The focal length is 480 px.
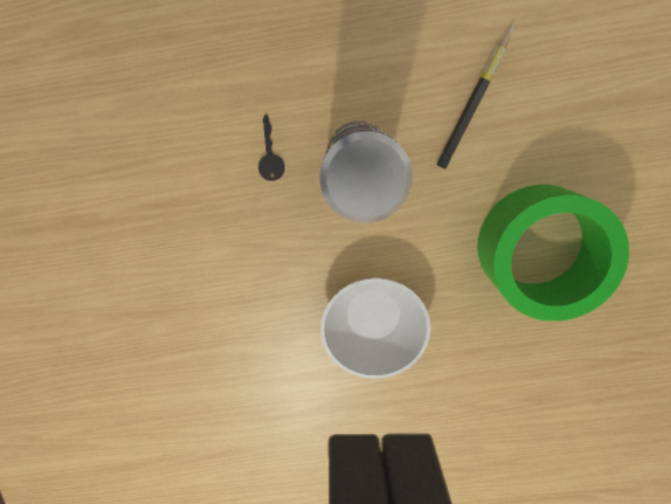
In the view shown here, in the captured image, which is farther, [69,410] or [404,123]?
[69,410]

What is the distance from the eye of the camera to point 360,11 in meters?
0.364

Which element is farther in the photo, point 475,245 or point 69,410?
point 69,410

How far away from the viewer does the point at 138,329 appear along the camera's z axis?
0.450m

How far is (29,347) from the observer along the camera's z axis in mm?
458

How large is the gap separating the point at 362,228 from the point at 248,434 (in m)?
0.238

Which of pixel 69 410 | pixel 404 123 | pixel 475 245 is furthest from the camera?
pixel 69 410

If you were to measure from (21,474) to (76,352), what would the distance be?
0.161 m

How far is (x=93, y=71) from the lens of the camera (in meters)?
0.380

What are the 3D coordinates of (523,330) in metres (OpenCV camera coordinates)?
(0.172, 0.071, 0.445)

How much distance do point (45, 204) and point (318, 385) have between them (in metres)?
0.294

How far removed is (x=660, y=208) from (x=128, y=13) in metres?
0.463

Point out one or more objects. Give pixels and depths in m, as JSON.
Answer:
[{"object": "pencil", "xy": [474, 100], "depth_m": 0.375}, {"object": "bowl", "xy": [375, 328], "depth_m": 0.442}, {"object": "can", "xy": [364, 173], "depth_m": 0.269}, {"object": "key", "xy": [270, 159], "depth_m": 0.397}]

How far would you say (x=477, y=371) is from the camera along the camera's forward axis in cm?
45.8

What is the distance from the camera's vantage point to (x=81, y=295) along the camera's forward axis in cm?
44.0

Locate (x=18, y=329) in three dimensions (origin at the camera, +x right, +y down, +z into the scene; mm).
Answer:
(-297, 72, 452)

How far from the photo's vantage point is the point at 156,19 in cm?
36.8

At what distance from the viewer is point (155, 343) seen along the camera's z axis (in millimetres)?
454
